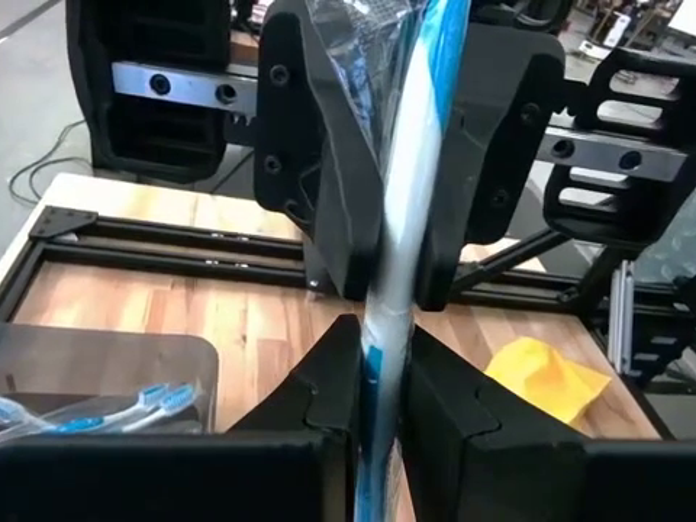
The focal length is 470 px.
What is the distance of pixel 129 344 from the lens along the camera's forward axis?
38.7 cm

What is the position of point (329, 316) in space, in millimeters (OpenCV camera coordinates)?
(-23, 69, 579)

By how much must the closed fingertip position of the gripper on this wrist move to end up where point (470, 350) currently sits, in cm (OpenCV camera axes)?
(14.8, 9.3, 48.9)

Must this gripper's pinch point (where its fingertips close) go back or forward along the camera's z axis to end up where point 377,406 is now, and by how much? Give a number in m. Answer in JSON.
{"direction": "back", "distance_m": 0.023}

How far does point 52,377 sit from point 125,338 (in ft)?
0.29

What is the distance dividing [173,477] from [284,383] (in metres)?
0.04

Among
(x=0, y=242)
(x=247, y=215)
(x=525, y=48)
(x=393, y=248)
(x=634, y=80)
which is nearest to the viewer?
(x=393, y=248)

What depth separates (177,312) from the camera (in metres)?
0.52

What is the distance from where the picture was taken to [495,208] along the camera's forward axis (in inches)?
5.42

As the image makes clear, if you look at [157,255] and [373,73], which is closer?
[373,73]

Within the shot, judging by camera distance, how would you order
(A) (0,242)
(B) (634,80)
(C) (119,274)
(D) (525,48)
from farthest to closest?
(A) (0,242) > (C) (119,274) > (B) (634,80) > (D) (525,48)

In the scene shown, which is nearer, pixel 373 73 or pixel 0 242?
pixel 373 73

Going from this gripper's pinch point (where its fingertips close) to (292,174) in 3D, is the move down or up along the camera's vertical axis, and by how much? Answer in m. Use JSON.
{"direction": "up", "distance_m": 0.045}

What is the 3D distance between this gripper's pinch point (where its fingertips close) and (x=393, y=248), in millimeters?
35

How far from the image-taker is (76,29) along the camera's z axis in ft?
0.42

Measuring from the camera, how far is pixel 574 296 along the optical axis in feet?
2.30

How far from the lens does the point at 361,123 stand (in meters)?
0.10

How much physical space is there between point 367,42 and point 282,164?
1.80 inches

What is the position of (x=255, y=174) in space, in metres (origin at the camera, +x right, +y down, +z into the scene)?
(-0.027, -0.025, 0.137)

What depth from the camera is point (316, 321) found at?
567 millimetres

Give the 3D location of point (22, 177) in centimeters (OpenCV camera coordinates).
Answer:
(-142.3, -36.4, 199.2)

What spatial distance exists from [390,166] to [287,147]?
0.06 meters

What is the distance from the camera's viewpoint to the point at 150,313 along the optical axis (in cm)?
50.4

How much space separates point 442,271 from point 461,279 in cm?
57.6

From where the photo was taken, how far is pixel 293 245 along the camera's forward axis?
0.64 meters

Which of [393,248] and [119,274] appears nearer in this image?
[393,248]

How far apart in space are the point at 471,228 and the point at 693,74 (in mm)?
72
